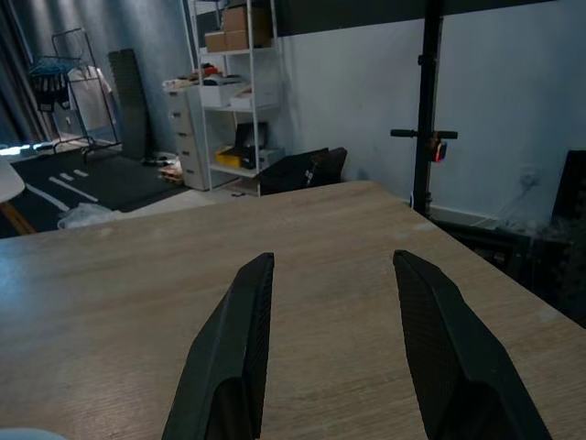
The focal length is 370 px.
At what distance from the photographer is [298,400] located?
25.7 cm

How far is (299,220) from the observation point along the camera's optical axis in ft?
1.758

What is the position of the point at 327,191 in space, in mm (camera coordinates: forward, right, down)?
(633, 57, -46)

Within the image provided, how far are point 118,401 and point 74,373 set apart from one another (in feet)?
0.187

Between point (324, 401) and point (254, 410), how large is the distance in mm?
205

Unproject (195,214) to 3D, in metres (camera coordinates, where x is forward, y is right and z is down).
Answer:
(0.579, -0.149, -0.006)

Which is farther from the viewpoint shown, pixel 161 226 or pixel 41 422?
pixel 161 226

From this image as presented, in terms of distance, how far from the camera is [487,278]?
14.85 inches

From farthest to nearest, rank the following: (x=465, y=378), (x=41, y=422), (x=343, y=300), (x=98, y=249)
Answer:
(x=98, y=249) > (x=343, y=300) > (x=41, y=422) > (x=465, y=378)

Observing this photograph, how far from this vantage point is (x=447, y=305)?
79 millimetres

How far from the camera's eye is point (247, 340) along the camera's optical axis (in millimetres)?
71

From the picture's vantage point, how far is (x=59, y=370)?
0.302 m

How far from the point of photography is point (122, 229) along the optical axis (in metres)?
0.552

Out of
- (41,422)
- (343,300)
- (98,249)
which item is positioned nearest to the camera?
(41,422)

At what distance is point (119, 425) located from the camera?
0.250 meters

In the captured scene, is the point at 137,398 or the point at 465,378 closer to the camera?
the point at 465,378

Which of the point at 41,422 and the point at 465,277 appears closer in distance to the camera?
the point at 41,422

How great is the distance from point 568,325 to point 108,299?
16.63 inches

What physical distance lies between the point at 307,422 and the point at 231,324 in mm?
199

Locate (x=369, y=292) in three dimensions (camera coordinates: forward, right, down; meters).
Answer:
(0.367, 0.074, 0.071)

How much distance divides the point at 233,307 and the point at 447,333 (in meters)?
0.043

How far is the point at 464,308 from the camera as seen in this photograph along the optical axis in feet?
0.258
